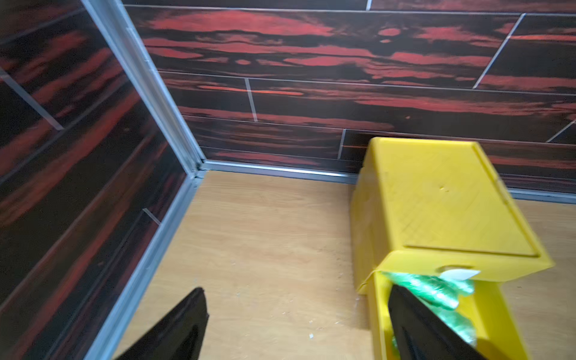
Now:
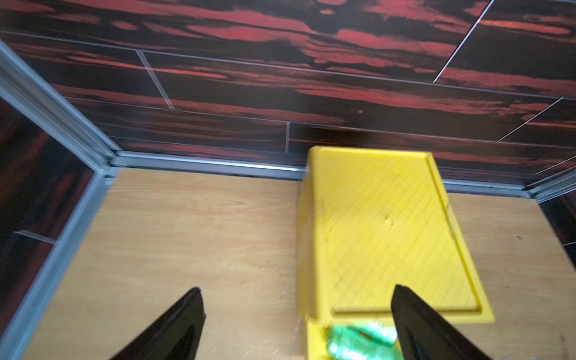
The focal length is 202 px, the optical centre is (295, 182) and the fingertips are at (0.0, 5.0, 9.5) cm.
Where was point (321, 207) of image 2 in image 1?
[385, 177]
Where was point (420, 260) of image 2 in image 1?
[476, 218]
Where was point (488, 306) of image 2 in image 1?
[547, 255]
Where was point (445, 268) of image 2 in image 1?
[499, 225]
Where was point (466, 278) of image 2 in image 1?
[521, 233]
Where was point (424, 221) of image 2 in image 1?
[476, 191]
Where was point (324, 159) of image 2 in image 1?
[384, 146]
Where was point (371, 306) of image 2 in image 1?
[435, 245]
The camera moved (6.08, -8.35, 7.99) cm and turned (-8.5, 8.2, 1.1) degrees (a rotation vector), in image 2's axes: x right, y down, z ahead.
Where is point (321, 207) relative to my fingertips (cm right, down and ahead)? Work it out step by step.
In image 1: (385, 177)
Lens distortion: small
Corrected for the turn = (385, 177) rotated by (8.5, -8.2, -1.1) degrees = (353, 146)
Disparity in y = 146 - 207 = -61 px
Pixels from centre = 146 - 182 = -36 px
Depth = (focal length * move down - pixels from centre * move ahead) / disparity = (202 * (-8.35) - (-36) * 7.99) / (-61) = (-1686.7 - (-287.64)) / (-61) = -1399.06 / (-61) = 22.9 cm
Right of the camera ≈ 3.0 cm
Down from the camera ≈ 2.7 cm
From the fingertips = (right, down, depth) - fingertips = (3.0, 2.7, 22.9) - (0.0, 5.0, 9.5) = (3.0, -2.3, 13.4) cm
Between the fingers? no
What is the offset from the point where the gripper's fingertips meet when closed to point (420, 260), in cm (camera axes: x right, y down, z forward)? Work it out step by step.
In image 1: (476, 218)
Lens distortion: small
Corrected for the turn = (476, 218) rotated by (8.5, -8.2, -1.1) degrees = (428, 183)
Disparity in y = 183 - 260 = -77 px
Pixels from centre = 183 - 182 = 1 px
Depth = (focal length * move down - pixels from centre * move ahead) / disparity = (202 * (-8.35) - 1 * 7.99) / (-77) = (-1686.7 - 7.99) / (-77) = -1694.69 / (-77) = 22.0 cm
Right of the camera ≈ 13.6 cm
Down from the camera ≈ 8.0 cm
From the fingertips = (right, down, depth) - fingertips = (13.6, 8.0, 22.0) - (0.0, 5.0, 9.5) = (13.6, 3.0, 12.5) cm
Between the fingers? no
